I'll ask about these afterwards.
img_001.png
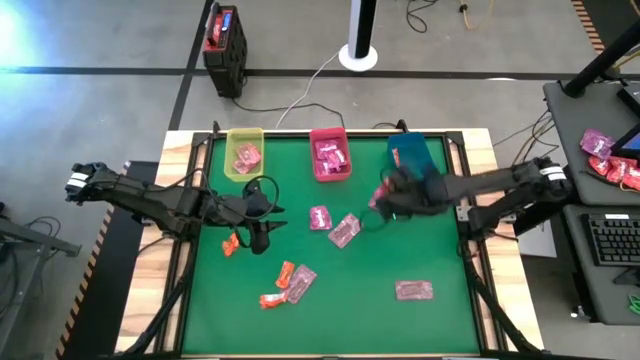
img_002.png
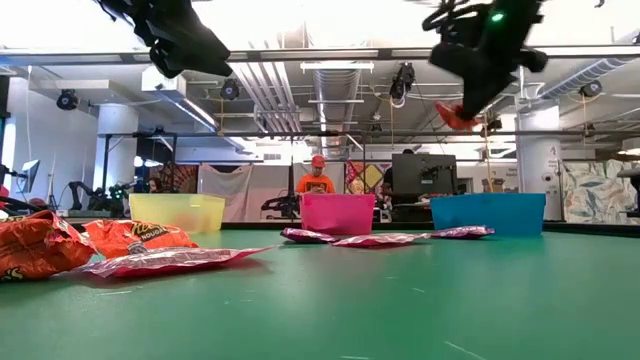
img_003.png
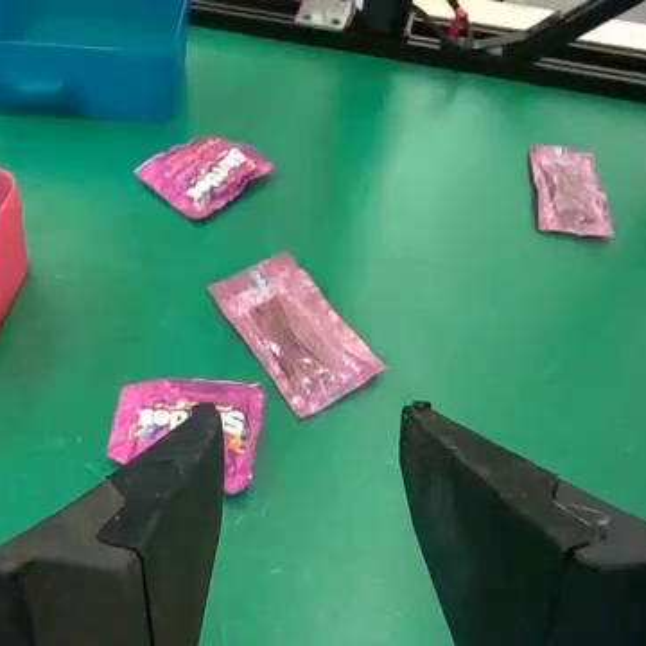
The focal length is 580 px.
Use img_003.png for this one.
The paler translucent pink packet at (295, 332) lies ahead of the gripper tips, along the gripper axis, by 24.5 centimeters.
